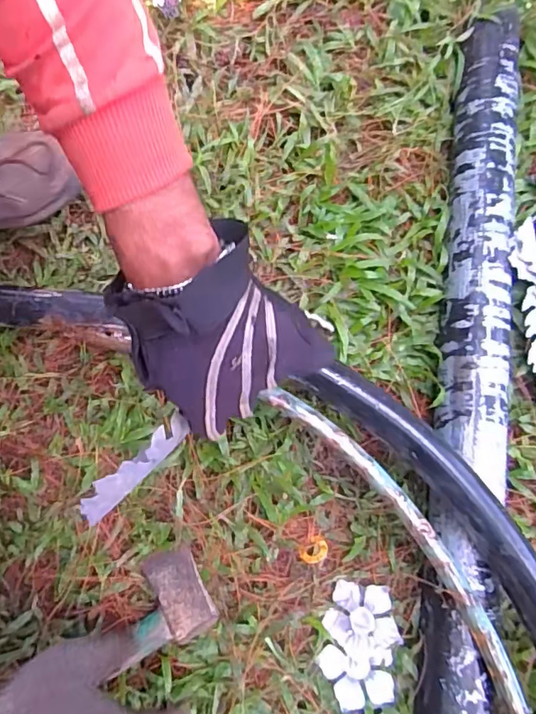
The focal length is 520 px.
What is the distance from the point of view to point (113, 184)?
255 mm

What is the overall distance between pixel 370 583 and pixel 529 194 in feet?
1.732

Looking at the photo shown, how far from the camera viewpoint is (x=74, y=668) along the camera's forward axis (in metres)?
0.376

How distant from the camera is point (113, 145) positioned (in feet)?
0.805

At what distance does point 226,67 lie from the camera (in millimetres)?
737

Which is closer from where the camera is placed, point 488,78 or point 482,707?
point 482,707

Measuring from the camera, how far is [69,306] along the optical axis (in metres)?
0.520

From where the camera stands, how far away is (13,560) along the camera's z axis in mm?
561

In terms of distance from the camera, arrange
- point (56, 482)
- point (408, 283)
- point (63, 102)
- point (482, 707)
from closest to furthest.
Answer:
point (63, 102)
point (482, 707)
point (56, 482)
point (408, 283)

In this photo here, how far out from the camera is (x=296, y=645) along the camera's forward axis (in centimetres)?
56.6

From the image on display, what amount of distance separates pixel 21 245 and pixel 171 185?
47.5cm

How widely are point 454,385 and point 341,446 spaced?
0.527ft

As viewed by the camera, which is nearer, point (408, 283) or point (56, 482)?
point (56, 482)

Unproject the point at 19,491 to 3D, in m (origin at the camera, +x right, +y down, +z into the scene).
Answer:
(-0.291, 0.155, 0.584)

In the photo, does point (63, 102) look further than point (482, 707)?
No

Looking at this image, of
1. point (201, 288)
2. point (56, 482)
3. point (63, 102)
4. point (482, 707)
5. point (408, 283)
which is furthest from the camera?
point (408, 283)

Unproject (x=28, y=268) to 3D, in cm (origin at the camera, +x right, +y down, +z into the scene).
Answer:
(-31.4, -11.5, 64.5)

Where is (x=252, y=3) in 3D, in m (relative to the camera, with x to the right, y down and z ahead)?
(-0.027, -0.523, 0.755)

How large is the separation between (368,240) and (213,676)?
52.5 centimetres

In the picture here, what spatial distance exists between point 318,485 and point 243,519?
93mm

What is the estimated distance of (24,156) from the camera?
0.550m

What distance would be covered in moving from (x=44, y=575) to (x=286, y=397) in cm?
33.6

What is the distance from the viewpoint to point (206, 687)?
539mm
